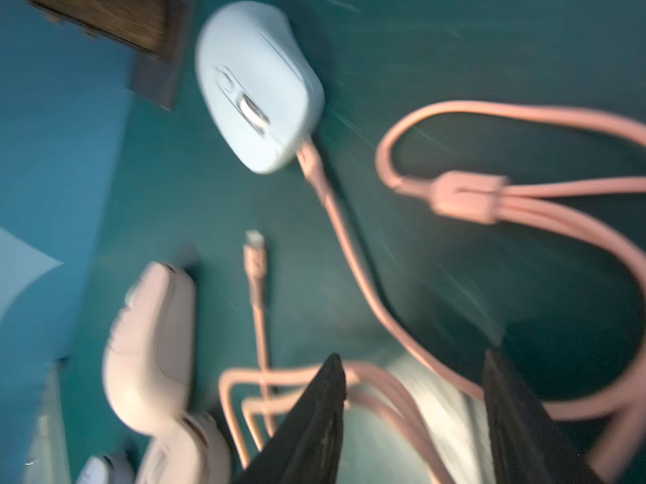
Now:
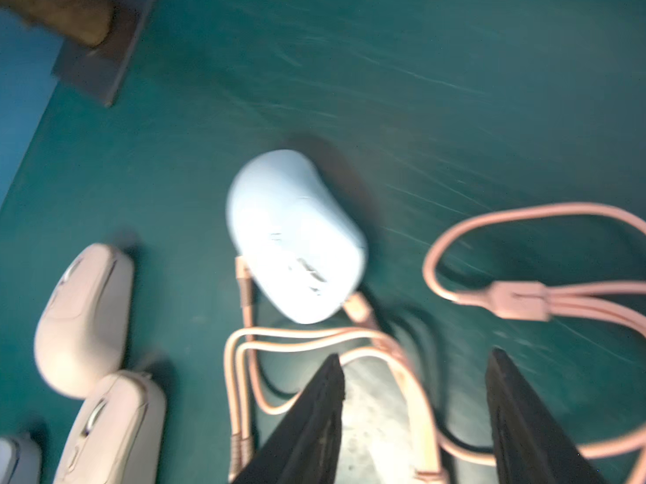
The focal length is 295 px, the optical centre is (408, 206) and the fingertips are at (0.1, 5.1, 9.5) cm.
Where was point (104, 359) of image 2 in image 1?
[169, 395]
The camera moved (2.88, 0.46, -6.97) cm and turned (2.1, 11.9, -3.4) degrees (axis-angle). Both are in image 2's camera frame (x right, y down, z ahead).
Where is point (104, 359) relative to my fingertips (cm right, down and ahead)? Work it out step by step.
In image 1: (169, 395)
Lens distortion: small
With the camera's turn undone = (169, 395) rotated by (-2.1, -11.9, 3.4) degrees = (19, 439)
Disparity in x = 19 - 104 = -85 px
Pixels from centre = 19 - 408 = -389 px
Depth = (focal length * move right - pixels from centre * move ahead) / disparity = (295 * 2.88 - (-389) * (-6.97)) / (-85) = (849.6 - 2711.33) / (-85) = -1861.73 / (-85) = 21.9 cm
Right of the camera ≈ -22.6 cm
Down from the camera ≈ 10.6 cm
Offset = (right, down, depth) - fingertips = (-22.6, 10.6, 21.9) - (0.1, 5.1, 9.5) = (-22.7, 5.5, 12.4) cm
Is that point where the fingertips would close? no
